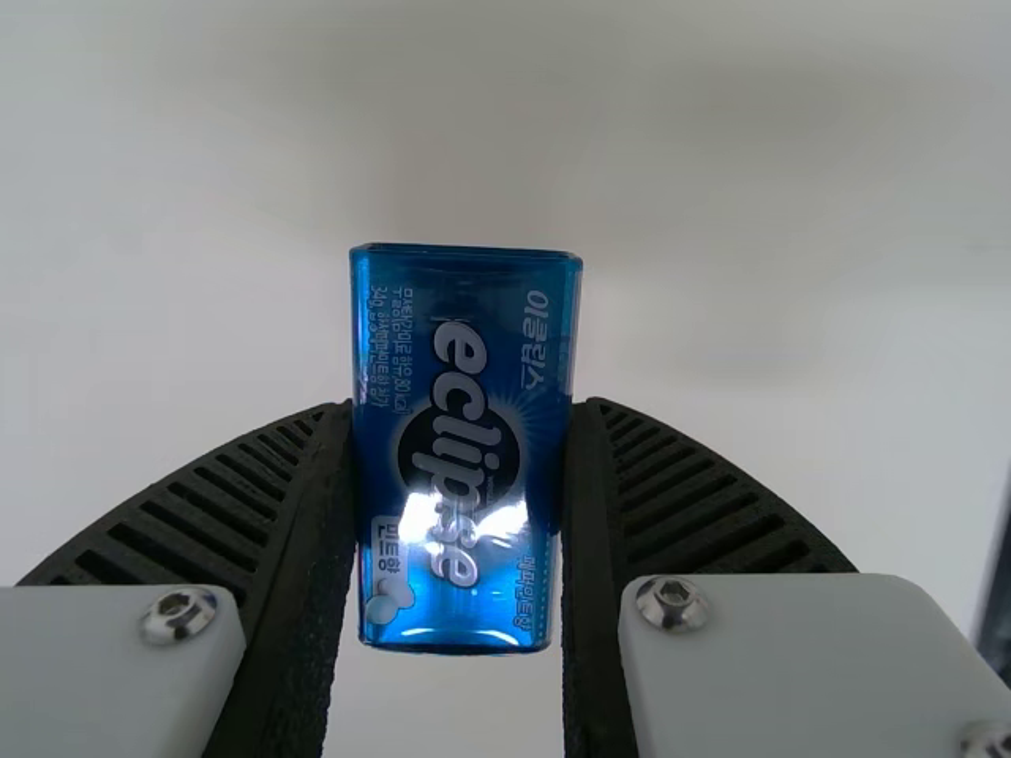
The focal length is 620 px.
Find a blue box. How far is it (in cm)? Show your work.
Position in the image: (465, 330)
Edge pixels: (447, 651), (466, 249)
Apparent span = √((466 - 447)² + (651 - 249)²) = 402 px
Actual span ≈ 7.1 cm
Depth = focal length · actual span / apparent span = 620 · 7.1 / 402 = 11.0 cm
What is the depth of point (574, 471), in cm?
9.7
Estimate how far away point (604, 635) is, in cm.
6.6
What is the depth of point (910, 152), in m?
0.172
